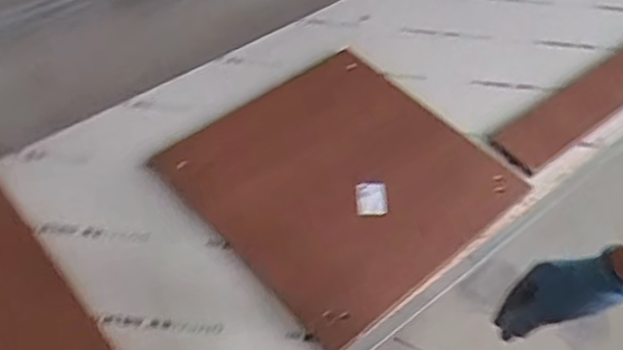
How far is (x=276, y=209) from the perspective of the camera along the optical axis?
1060 mm

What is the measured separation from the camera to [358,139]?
117.9 centimetres

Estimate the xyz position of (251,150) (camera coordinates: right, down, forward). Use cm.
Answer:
(-10.5, -4.3, 113.2)

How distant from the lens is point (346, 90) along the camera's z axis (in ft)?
4.103

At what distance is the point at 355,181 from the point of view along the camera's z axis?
1.100 meters

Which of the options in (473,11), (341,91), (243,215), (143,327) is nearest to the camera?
(143,327)

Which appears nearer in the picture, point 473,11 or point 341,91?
point 341,91

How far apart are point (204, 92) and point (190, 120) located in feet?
0.219

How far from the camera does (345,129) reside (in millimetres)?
1193

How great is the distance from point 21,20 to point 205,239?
1.300 metres

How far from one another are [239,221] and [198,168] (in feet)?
0.427

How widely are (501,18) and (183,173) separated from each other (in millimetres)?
835

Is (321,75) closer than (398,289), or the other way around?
(398,289)

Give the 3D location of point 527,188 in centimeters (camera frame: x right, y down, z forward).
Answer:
(37.4, 2.3, 110.1)

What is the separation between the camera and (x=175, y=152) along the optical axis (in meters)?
1.117

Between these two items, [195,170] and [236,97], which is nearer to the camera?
[195,170]

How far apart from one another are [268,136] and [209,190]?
15.0 cm

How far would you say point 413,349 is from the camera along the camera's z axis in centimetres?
142.0

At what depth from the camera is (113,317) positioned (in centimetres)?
93.0

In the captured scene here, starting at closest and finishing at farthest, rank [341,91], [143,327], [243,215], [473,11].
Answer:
[143,327] → [243,215] → [341,91] → [473,11]

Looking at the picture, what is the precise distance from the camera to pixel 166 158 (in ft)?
3.653

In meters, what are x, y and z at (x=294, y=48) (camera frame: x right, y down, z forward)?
(-0.035, -0.264, 1.356)

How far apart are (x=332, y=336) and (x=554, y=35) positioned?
3.051 feet
